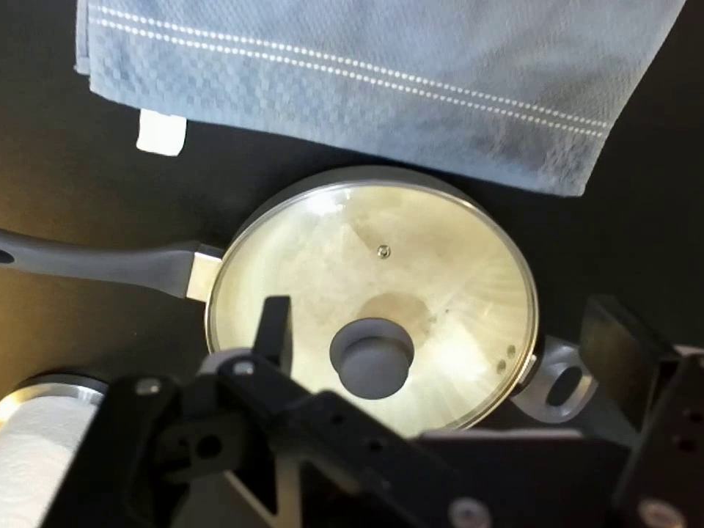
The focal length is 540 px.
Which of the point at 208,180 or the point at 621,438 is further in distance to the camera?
the point at 621,438

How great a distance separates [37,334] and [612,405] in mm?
612

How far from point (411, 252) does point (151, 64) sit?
24.6cm

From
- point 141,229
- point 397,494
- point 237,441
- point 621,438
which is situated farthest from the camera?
point 621,438

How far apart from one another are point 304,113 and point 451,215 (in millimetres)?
146

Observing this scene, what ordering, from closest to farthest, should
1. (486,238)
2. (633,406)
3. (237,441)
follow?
(237,441)
(633,406)
(486,238)

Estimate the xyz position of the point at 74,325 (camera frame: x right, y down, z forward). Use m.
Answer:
(-0.275, 0.061, 0.527)

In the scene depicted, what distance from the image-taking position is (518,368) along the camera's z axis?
456 mm

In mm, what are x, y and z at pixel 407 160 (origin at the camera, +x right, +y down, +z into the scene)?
(47, -88, 460)

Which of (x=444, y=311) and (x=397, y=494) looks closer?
(x=397, y=494)

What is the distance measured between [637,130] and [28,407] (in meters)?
0.628

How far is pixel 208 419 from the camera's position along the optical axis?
11.0 centimetres

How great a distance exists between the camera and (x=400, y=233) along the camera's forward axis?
40.8cm

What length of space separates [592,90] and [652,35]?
5.5 centimetres

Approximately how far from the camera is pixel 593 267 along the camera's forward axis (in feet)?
1.690

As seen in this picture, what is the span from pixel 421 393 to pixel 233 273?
197 mm

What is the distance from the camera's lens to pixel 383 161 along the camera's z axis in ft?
1.519

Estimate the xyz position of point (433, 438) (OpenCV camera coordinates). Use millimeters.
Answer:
(15, 32, 98)

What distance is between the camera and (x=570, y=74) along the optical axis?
16.93 inches

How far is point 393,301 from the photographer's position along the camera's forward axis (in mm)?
423

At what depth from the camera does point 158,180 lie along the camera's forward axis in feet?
1.512

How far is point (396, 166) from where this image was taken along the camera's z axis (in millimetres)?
466

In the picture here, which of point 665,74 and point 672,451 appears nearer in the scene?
point 672,451
